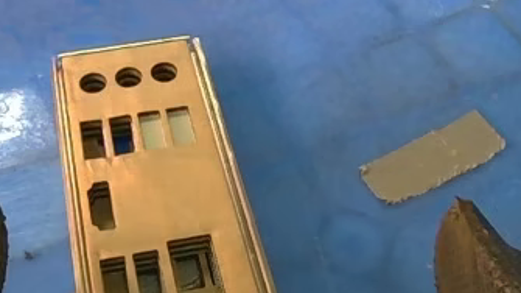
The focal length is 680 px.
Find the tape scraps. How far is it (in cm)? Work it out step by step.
Location: (430, 155)
Edge pixels: (421, 135), (445, 183)
Size in pixels = √((445 − 421)² + (183 − 135)²) = 54 px
Actual size ≈ 1.7 cm
Distance = focal length × actual size / size in pixels = 680 × 1.7 / 54 = 21.4 cm
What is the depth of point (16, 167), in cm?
21.4
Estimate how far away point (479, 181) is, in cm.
20.3
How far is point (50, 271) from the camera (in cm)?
19.1
